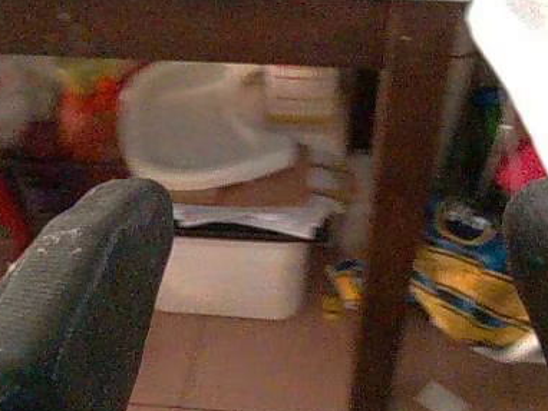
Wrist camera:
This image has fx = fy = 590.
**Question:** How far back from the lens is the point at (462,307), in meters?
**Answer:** Relative to the camera, the point at (462,307) sits at a depth of 0.885 meters.

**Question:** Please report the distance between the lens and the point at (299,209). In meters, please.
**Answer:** The distance from the camera to the point at (299,209) is 0.956 meters.

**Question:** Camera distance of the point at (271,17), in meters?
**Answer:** The depth of the point at (271,17) is 0.534 meters.

